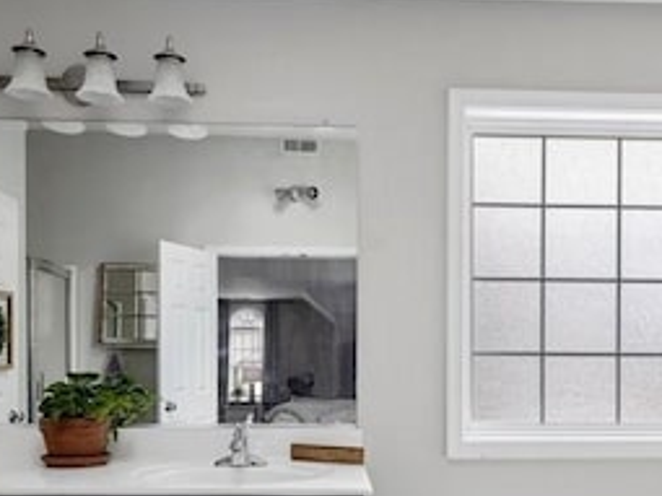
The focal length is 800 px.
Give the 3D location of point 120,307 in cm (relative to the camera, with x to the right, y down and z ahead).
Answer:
(-69, 21, 267)

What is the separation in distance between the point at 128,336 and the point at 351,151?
37.9 inches

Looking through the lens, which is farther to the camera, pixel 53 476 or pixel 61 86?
pixel 61 86

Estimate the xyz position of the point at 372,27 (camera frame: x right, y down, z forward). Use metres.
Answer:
(0.15, -0.73, 2.79)

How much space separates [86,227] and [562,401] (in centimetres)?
175

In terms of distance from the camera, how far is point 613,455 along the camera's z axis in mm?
2612

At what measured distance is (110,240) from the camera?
2.72m

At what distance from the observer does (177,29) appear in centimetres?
280

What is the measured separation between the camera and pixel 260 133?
2.75 metres

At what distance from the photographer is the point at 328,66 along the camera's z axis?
2.78m

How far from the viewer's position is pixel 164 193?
274 centimetres

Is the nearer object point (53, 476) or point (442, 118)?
point (53, 476)

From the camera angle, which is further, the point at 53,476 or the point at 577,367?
the point at 577,367

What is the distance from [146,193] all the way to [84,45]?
0.54m

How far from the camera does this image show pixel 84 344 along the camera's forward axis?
267cm

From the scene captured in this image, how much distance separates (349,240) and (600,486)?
1202 mm

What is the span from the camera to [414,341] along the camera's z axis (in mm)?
2674

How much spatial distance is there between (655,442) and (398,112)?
1.42 m

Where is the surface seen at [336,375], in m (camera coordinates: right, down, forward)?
(0.02, 0.44, 2.67)

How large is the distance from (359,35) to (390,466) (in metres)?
1.46

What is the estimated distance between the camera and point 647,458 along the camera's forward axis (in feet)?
8.57
